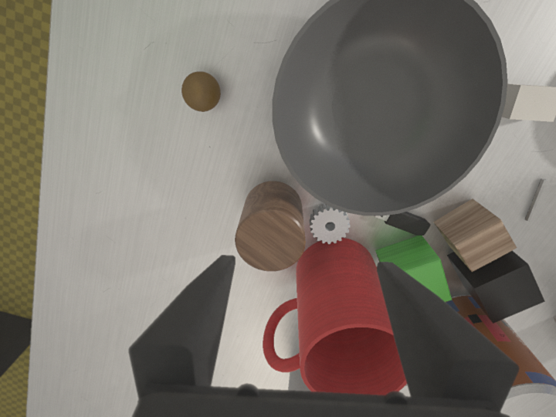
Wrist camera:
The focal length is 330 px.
Guess how far the bowl located at (388, 101) is from the lens. Give it in mm. No need to be exact. Leave out the unit.
263
Tell me the distance between the plug located at (407, 222) and the block located at (418, 263). Give it in mm. No need to be exact. Leave out the unit.
40
What's the distance to the ball located at (201, 91) from the camera position (mm)? No need to be exact. Leave out the unit.
240
What depth would a depth sensor at the camera report for the cylinder located at (271, 227) (mm)? No need to be exact. Leave out the unit.
243
Check whether the distance from the camera to the block located at (418, 263) is below 150mm.
no
Is the plug located at (407, 222) nearer than 200mm to the camera or not?
no
